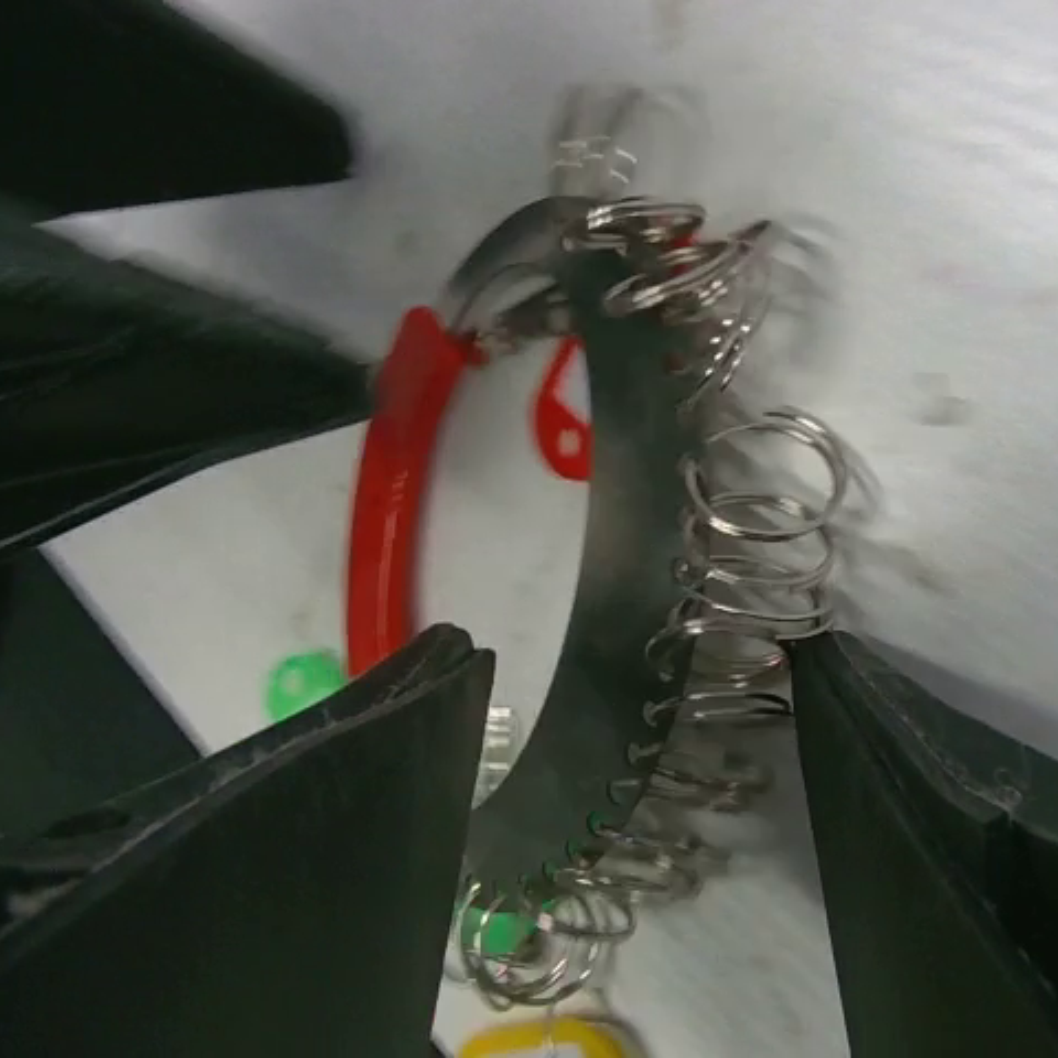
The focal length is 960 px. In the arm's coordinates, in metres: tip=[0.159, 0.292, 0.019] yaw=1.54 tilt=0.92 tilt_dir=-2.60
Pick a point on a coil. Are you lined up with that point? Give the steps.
Coil: pixel (746, 530)
Where the gripper would land, going straight down: (667, 634)
Offset right in the image ≈ 0.010 m
Offset up in the image ≈ 0.017 m
Image right, in the arm's axes = (cos(yaw), sin(yaw)) = (cos(1.54), sin(1.54)) = (0.031, 1.000)
Image up, in the arm's axes = (-sin(yaw), cos(yaw)) = (-1.000, 0.031)
Move = offset right * image right + offset up * image up = 0.010 * (0.031, 1.000) + 0.017 * (-1.000, 0.031) = (-0.017, 0.011) m
Goal = tip + move = (0.159, 0.292) + (-0.017, 0.011) = (0.142, 0.303) m
Length of the move = sqrt((-0.017)^2 + 0.011^2) = 0.02025 m
Lined up (within 0.02 m)? 0.02025 >= 0.02, so no
